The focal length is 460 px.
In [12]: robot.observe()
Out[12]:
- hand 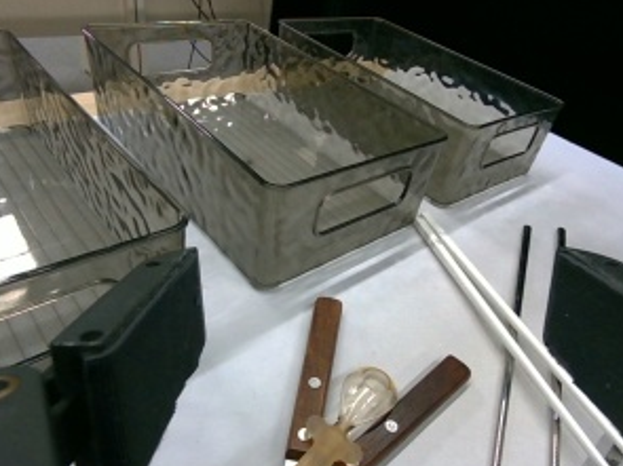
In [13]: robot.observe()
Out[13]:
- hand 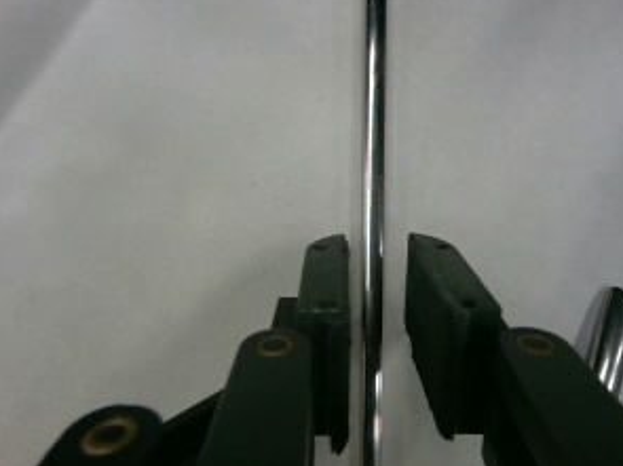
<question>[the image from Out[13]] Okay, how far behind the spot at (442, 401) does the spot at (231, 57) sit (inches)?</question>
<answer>2.1 inches.</answer>
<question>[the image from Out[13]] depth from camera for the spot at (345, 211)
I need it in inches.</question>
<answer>It's roughly 4.7 inches from the lens.</answer>
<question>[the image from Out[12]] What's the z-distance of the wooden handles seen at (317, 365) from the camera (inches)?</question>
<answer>It's about 9.1 inches away.</answer>
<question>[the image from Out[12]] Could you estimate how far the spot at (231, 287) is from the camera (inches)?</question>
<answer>10.9 inches.</answer>
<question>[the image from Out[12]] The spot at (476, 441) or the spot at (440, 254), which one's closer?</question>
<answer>Pretty sure it's the spot at (476, 441).</answer>
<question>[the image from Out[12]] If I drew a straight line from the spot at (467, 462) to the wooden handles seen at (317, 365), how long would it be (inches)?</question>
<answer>Around 3.3 inches, point to point.</answer>
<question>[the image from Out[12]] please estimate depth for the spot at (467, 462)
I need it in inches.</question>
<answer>It's 8.2 inches away.</answer>
